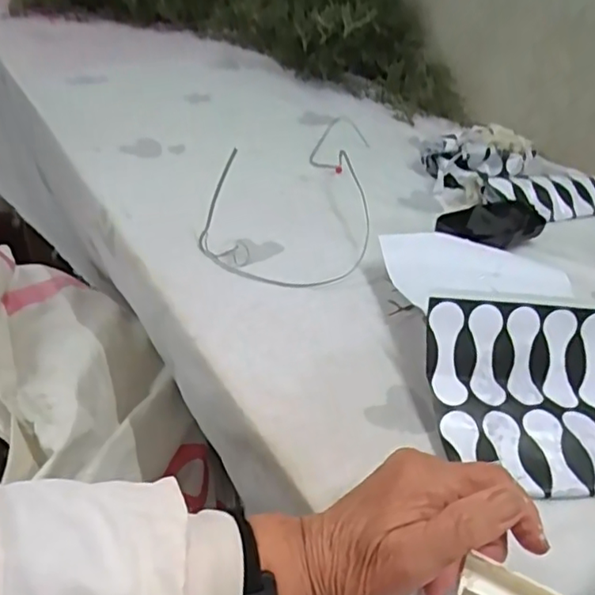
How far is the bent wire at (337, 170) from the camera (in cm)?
62.8
